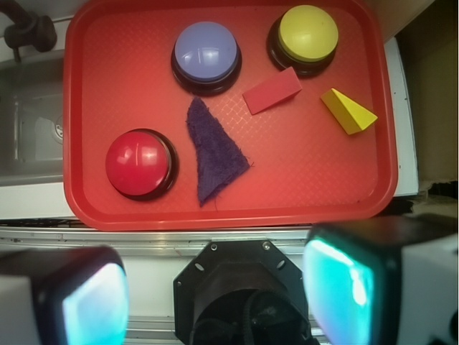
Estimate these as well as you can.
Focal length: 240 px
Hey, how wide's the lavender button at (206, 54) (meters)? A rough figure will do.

It's about 0.07 meters across.

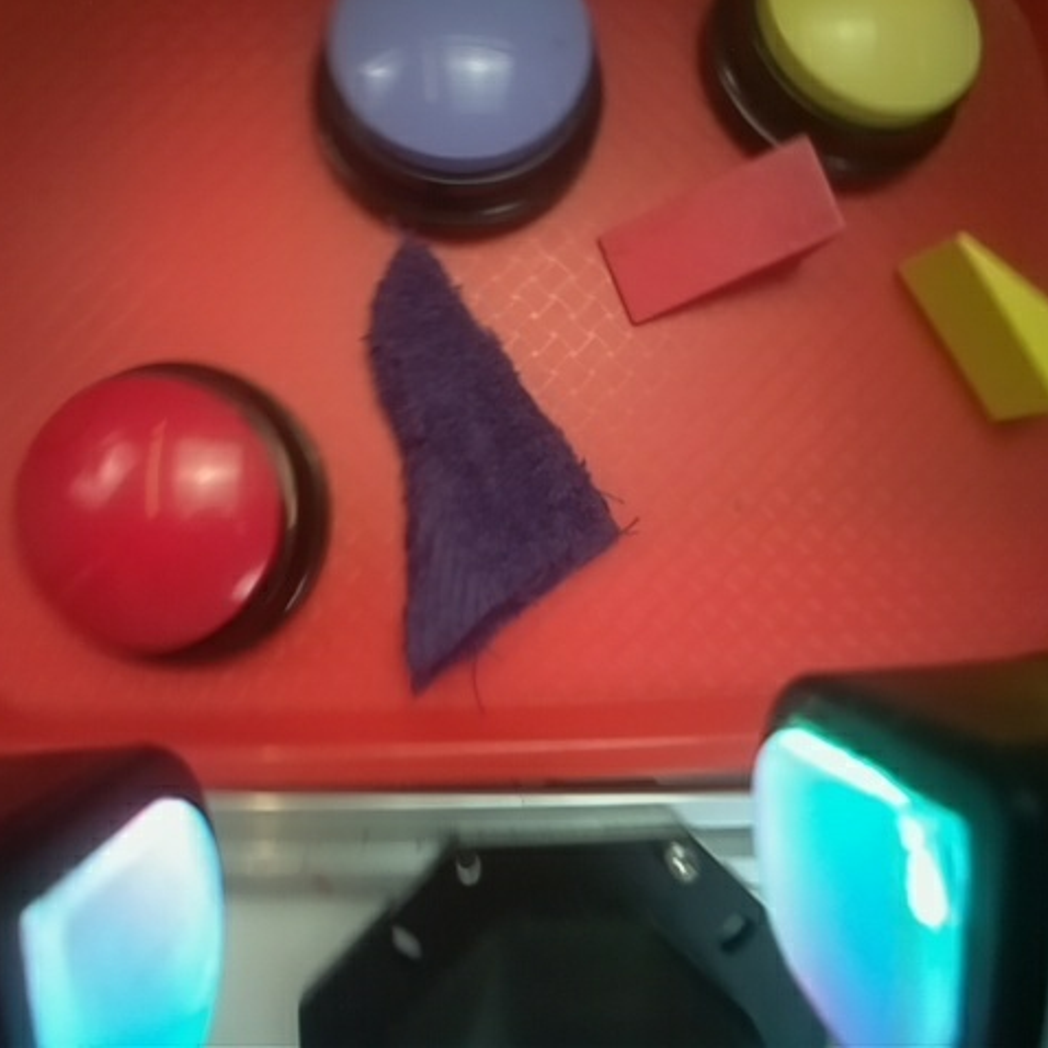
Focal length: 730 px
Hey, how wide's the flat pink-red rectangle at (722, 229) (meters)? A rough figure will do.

It's about 0.03 meters across.

